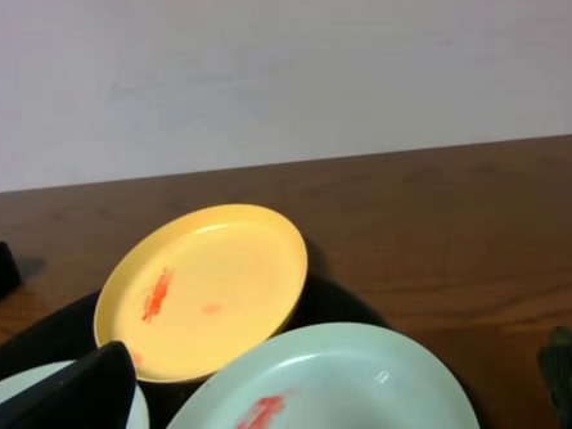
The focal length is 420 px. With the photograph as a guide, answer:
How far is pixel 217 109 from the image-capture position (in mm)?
616

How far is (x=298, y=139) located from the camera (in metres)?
0.61

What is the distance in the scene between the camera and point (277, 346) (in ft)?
0.93

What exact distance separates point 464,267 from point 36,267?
0.48 m

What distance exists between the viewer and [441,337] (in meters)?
0.29

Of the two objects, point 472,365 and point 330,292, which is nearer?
point 472,365

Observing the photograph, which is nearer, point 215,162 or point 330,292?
point 330,292

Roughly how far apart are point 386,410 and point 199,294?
0.19 metres

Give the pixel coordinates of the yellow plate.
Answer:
[203, 289]

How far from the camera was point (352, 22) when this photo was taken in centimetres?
51.3

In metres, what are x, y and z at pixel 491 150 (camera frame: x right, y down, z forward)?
(0.274, -0.085, 0.531)

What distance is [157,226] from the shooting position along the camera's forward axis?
1.797 ft

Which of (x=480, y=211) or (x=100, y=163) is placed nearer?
(x=480, y=211)

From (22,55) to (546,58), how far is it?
717 millimetres

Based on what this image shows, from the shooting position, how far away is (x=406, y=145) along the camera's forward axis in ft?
1.90

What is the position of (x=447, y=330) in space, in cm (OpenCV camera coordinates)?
(12.0, 8.6, 29.8)

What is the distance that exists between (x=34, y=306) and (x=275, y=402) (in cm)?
31.3

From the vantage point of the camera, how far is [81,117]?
0.67 m
